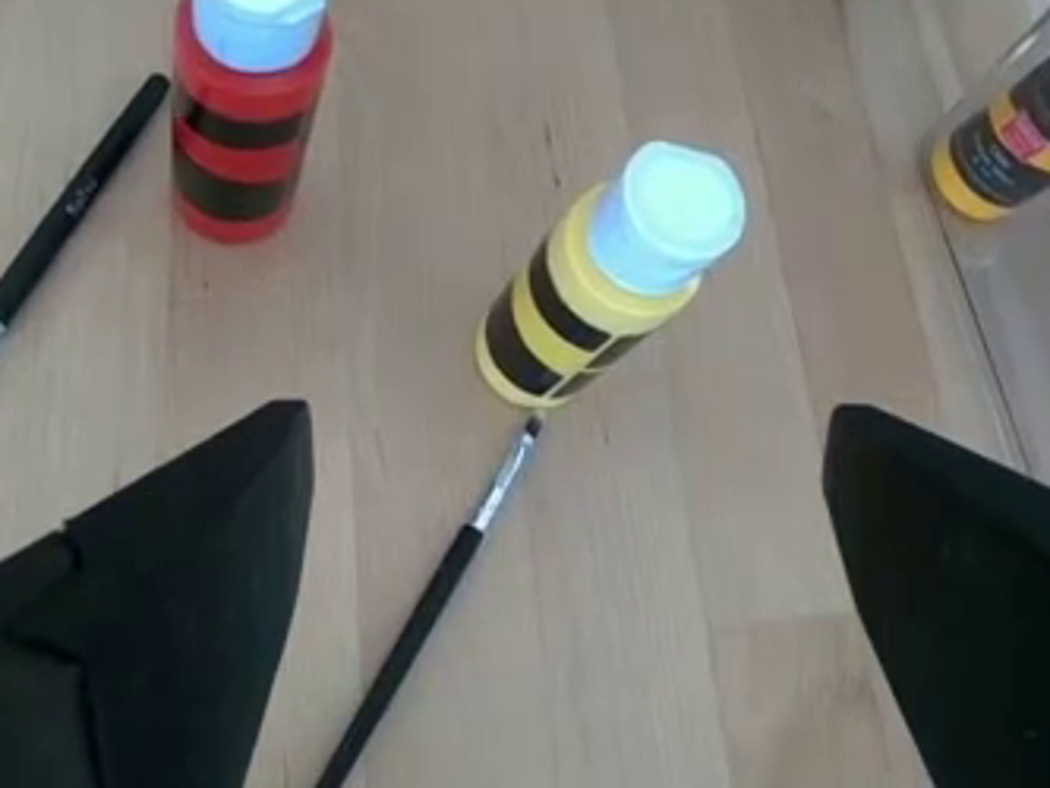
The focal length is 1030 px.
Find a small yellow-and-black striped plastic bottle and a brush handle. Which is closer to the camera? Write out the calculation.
Small yellow-and-black striped plastic bottle: at (654, 228), depth ≈ 20.2 cm
Brush handle: at (17, 285), depth ≈ 25.3 cm
Compare the depths: 20.2 < 25.3
Closer: small yellow-and-black striped plastic bottle
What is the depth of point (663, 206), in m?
0.203
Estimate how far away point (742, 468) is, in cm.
29.6
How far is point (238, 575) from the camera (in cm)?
8.2
